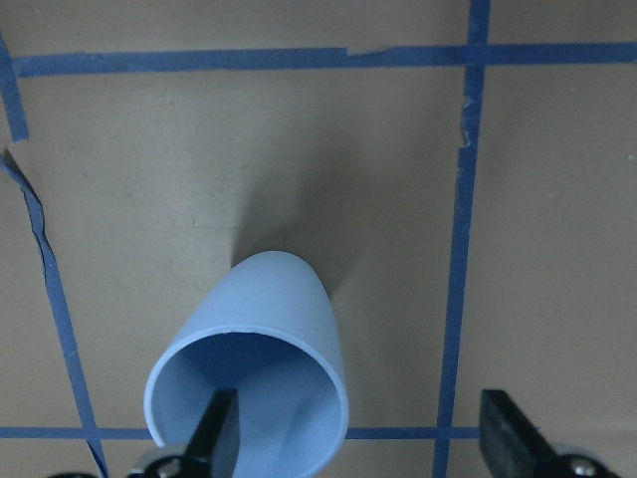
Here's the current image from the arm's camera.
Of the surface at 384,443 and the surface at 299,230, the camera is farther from the surface at 384,443.
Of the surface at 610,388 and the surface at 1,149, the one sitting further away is the surface at 610,388.
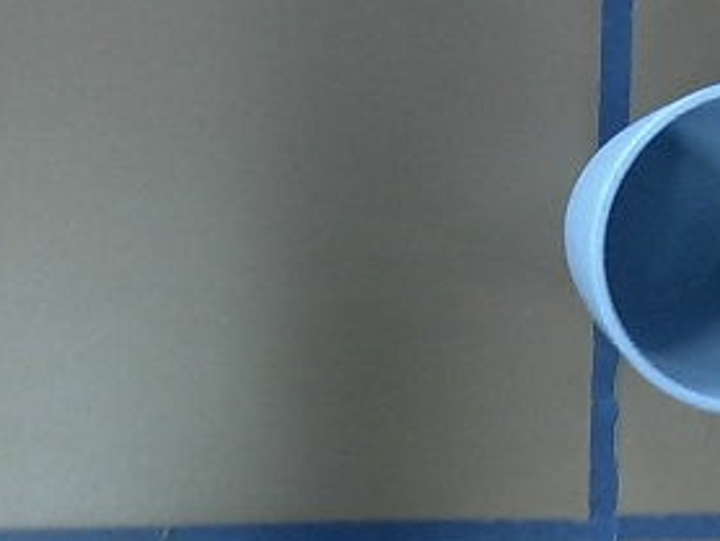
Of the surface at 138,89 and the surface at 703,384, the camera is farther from the surface at 138,89.
